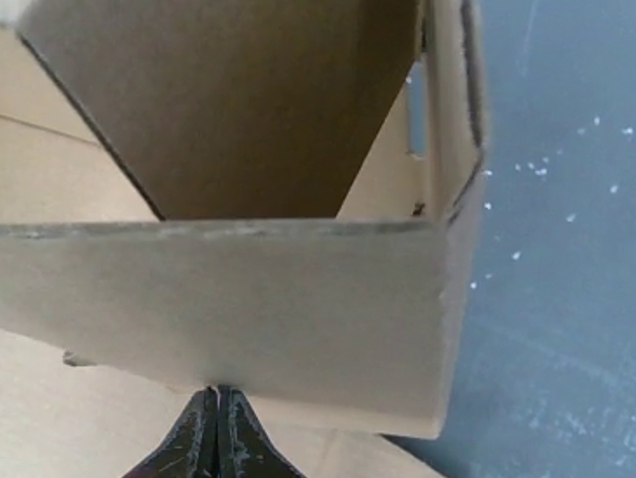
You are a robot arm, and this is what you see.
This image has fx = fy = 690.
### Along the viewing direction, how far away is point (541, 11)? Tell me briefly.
Maybe 24.9 centimetres.

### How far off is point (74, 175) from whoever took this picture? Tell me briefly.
Point (74, 175) sits about 26.8 centimetres away.

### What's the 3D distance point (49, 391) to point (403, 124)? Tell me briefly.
About 16.7 centimetres.

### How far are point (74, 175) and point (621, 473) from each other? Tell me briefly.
roughly 22.3 centimetres

